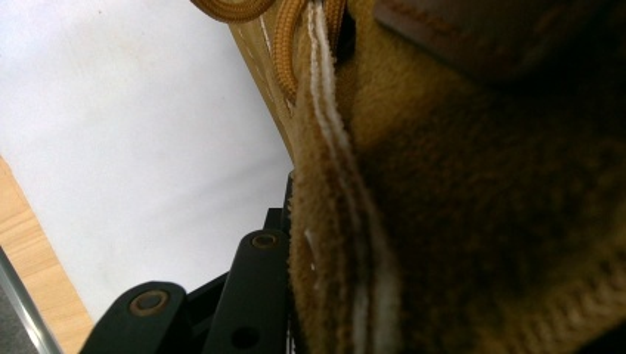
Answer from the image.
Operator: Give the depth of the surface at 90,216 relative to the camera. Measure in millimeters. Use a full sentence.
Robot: Judging by eye, the surface at 90,216 is 182 mm from the camera.
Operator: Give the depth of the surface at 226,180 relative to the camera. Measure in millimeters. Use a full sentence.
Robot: Judging by eye, the surface at 226,180 is 178 mm from the camera.
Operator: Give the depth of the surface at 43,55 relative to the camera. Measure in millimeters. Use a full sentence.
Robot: Judging by eye, the surface at 43,55 is 168 mm from the camera.
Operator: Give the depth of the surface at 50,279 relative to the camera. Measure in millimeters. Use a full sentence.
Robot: Judging by eye, the surface at 50,279 is 203 mm from the camera.
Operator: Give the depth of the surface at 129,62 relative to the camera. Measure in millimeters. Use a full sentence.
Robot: Judging by eye, the surface at 129,62 is 168 mm from the camera.
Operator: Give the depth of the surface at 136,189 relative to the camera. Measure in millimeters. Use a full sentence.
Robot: Judging by eye, the surface at 136,189 is 180 mm from the camera.
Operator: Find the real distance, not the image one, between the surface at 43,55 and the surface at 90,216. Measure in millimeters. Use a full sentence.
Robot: The segment joining the surface at 43,55 and the surface at 90,216 has a length of 89 mm.
